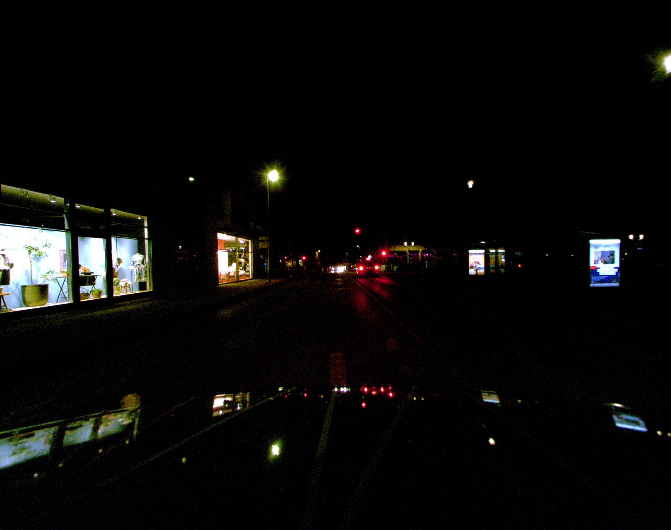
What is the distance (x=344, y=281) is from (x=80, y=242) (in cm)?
1577

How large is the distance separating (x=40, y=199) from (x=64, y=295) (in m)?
3.04

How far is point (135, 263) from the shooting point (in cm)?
982

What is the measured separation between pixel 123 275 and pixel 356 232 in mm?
27345

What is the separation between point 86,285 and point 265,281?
12289 mm

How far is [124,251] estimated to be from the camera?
9901mm

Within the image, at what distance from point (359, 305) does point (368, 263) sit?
1488 cm

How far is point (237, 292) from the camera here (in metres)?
13.1

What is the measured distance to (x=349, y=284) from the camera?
17.6 metres

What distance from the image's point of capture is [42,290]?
6.92m

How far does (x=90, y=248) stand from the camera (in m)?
8.59

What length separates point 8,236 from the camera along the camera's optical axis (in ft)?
21.4

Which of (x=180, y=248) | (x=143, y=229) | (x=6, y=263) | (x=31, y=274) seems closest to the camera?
(x=6, y=263)

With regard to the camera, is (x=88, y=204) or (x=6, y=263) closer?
(x=6, y=263)

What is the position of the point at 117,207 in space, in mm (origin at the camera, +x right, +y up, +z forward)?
(-8119, 2202, 8706)

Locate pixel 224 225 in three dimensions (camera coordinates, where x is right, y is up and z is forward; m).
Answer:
(-7.85, 2.96, 16.45)

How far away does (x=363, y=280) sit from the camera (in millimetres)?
21271

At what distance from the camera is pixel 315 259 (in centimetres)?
6525

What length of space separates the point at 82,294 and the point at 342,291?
10671 millimetres

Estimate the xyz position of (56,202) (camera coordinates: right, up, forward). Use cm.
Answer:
(-889, 206, 746)

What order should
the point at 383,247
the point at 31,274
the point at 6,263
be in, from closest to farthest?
the point at 6,263
the point at 31,274
the point at 383,247

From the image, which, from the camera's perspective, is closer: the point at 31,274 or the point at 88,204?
the point at 31,274
